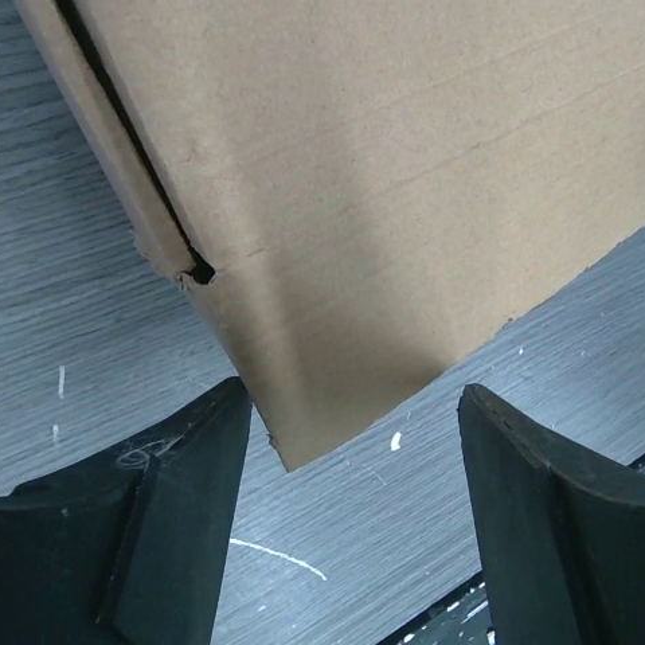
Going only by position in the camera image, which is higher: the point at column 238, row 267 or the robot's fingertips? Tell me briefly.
The point at column 238, row 267 is higher in the camera image.

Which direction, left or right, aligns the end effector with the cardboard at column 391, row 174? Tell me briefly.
Confirmed: right.

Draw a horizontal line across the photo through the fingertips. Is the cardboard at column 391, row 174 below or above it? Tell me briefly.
The cardboard at column 391, row 174 appears above the fingertips in the photo.

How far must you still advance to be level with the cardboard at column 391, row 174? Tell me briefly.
2.5 centimetres more.

